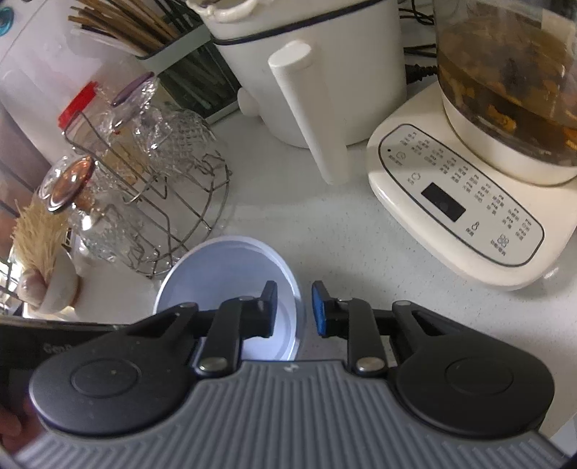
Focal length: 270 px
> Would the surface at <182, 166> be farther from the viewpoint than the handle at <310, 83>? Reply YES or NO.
YES.
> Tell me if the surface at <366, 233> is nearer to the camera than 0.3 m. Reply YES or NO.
YES.
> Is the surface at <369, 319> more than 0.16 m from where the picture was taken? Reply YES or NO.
NO.
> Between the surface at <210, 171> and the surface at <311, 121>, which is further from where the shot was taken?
surface at <210, 171>
